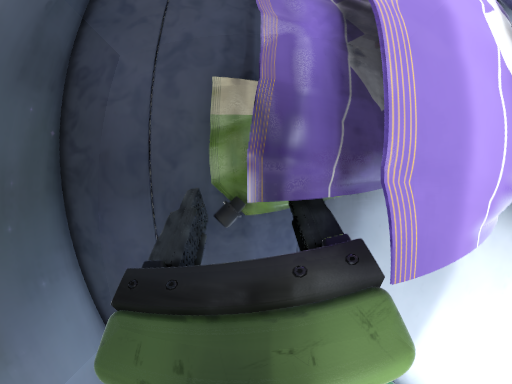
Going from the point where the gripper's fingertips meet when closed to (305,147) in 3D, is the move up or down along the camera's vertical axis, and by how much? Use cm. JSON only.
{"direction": "up", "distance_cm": 2.3}

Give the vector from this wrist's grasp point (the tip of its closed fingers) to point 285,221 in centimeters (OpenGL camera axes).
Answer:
(4.8, -3.7, -11.5)

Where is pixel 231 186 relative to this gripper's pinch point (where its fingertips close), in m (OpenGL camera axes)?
(-0.011, 0.007, -0.008)

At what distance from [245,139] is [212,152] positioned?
29 millimetres

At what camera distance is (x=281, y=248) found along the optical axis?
27.4 centimetres

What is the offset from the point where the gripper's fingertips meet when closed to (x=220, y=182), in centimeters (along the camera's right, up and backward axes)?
(-2.0, 1.0, -0.5)

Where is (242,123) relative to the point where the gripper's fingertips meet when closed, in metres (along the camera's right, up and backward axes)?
(-0.002, 0.057, 0.000)

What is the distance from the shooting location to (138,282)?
0.201 ft

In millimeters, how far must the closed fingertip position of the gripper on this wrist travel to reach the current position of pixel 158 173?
97

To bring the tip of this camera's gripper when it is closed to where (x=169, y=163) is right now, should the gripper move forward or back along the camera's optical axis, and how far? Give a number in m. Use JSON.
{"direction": "forward", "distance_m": 0.036}

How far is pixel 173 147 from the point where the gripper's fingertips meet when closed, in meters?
0.095

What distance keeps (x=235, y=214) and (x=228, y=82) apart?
108 millimetres

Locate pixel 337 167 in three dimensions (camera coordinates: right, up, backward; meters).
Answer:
(0.039, 0.012, -0.090)

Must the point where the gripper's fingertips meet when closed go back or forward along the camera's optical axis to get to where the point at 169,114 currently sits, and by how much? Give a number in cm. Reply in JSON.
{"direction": "forward", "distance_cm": 2.6}

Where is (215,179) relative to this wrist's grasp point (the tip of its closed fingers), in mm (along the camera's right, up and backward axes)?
(-23, 13, -3)

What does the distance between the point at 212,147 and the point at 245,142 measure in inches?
1.06

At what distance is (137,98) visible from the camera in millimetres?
161

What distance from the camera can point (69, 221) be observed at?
0.145m

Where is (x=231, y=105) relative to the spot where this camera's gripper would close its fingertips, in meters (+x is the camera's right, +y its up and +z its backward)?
(-0.011, 0.072, 0.003)

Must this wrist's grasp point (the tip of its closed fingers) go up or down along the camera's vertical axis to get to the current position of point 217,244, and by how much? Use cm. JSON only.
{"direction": "down", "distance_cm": 5.9}
